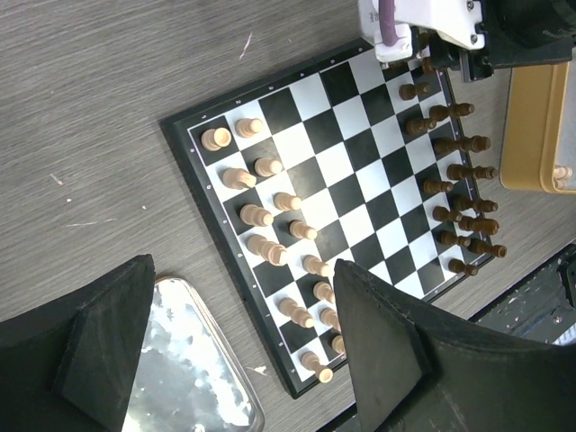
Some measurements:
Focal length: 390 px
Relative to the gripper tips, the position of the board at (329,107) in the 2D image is higher.
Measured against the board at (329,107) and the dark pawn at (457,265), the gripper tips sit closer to the board.
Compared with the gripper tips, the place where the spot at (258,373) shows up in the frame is lower.
